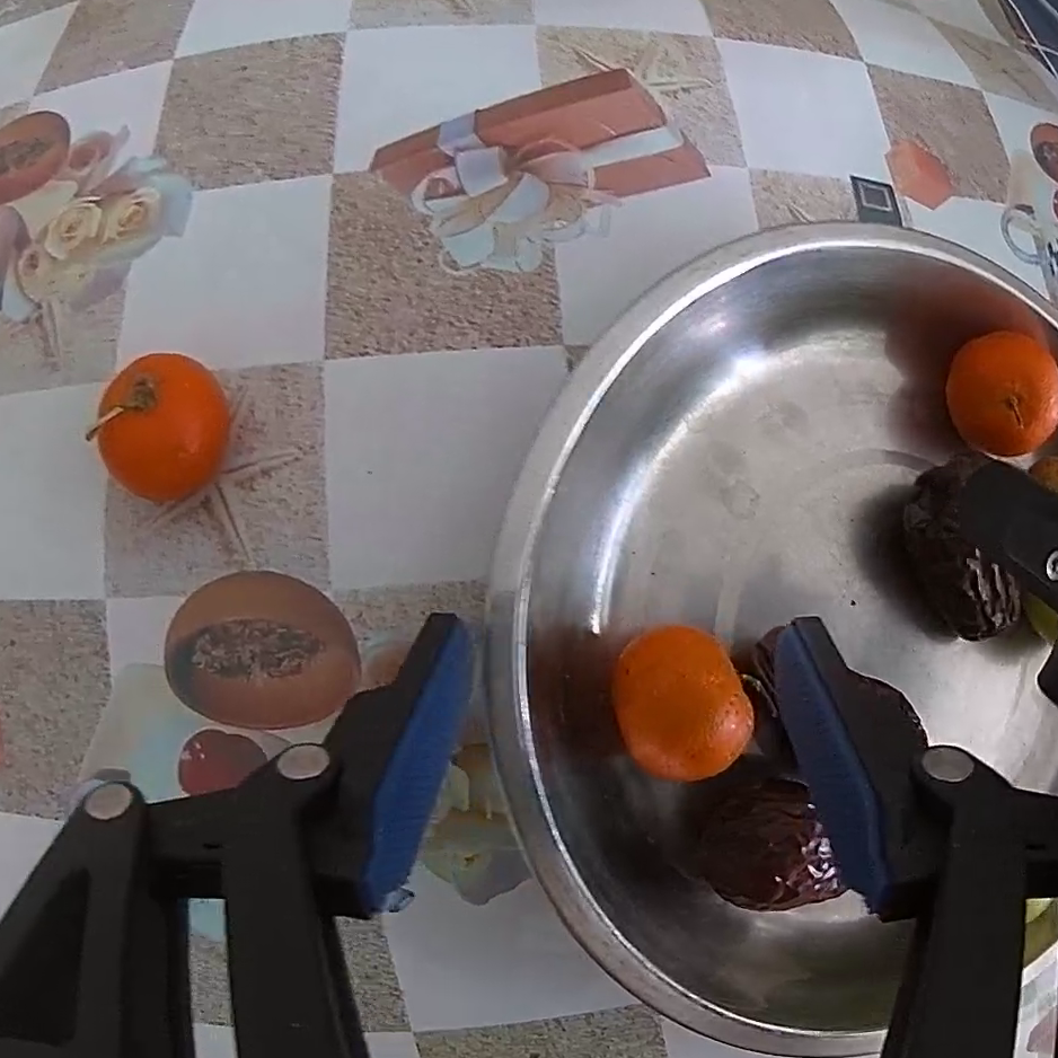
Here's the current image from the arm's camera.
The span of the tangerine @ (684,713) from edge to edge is 2.9cm.
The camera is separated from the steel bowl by 19.3cm.
